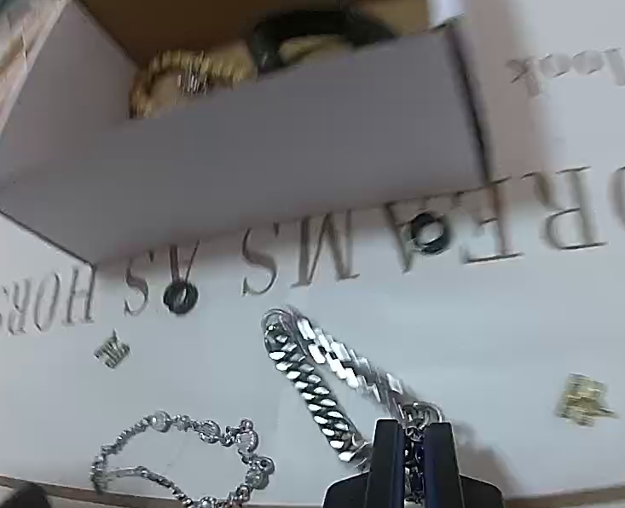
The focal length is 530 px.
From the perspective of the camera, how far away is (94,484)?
18.3 cm

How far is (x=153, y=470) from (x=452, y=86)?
0.160 meters

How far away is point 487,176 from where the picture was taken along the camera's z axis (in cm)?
16.1

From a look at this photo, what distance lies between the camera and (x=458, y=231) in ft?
0.535

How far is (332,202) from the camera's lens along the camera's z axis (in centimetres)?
17.9

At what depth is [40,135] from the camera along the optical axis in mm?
205

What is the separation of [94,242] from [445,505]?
7.04 inches

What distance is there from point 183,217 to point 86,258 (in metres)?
0.065

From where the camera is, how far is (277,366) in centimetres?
17.0

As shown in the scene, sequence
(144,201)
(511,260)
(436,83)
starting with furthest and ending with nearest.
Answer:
(144,201), (511,260), (436,83)

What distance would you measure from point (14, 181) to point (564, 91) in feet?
0.651

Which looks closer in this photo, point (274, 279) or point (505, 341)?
point (505, 341)

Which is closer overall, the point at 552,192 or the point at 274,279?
the point at 552,192

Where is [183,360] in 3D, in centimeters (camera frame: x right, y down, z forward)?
(-4.8, 3.8, 18.7)

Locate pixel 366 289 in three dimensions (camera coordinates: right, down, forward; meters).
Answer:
(0.017, 0.011, 0.168)

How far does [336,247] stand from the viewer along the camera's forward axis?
179 millimetres

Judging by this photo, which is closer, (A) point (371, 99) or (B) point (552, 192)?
(A) point (371, 99)

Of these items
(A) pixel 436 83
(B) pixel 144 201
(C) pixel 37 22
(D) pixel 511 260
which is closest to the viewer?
(A) pixel 436 83

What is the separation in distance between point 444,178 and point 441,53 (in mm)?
55

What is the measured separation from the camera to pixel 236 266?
19.3 centimetres

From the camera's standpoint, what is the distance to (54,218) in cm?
19.0

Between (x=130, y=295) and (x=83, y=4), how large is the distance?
150mm

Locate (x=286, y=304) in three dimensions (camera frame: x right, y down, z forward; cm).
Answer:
(-0.9, 1.7, 17.8)
